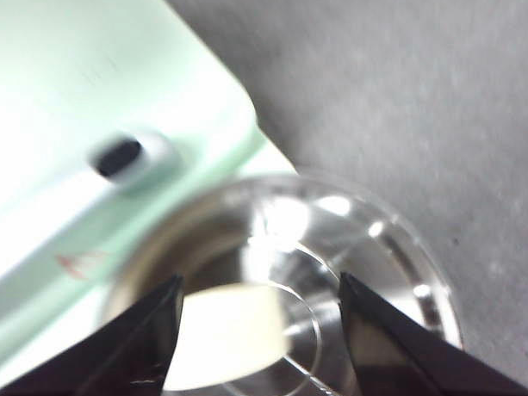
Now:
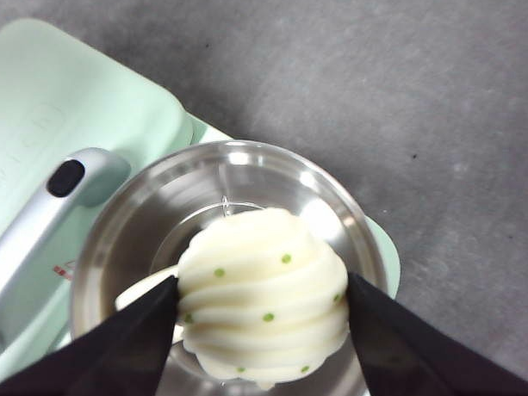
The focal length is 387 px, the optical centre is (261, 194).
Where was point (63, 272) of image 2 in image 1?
[66, 264]
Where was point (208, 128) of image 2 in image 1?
[267, 143]
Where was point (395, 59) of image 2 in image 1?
[461, 135]
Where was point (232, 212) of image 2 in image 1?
[289, 256]
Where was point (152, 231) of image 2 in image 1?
[197, 252]
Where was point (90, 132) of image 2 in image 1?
[145, 106]
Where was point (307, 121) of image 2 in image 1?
[359, 168]
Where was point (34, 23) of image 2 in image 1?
out of view
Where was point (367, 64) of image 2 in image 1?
[432, 130]
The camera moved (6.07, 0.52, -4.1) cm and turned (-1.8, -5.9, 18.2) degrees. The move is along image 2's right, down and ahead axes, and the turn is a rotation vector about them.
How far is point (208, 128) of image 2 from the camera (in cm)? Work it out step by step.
Same point in image 1: (267, 143)
Lens distortion: small
Without the rotation = (267, 143) rotated by (1.8, 5.9, -18.2) degrees = (288, 125)
Disparity in x = 288 - 208 = 80 px
Pixels from centre = 288 - 261 = 27 px
Depth = (focal length * move right - pixels from centre * move ahead) / disparity = (387 * 6.07 - 27 * (-4.1)) / 80 = (2349.09 - (-110.7)) / 80 = 2459.79 / 80 = 30.7 cm
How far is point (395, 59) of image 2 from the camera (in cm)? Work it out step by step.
Same point in image 1: (461, 135)
Lens distortion: small
Without the rotation = (461, 135) rotated by (1.8, 5.9, -18.2) degrees = (483, 49)
Disparity in x = 483 - 395 = 88 px
Pixels from centre = 483 - 261 = 222 px
Depth = (focal length * move right - pixels from centre * move ahead) / disparity = (387 * 6.07 - 222 * (-4.1)) / 88 = (2349.09 - (-910.2)) / 88 = 3259.29 / 88 = 37.0 cm
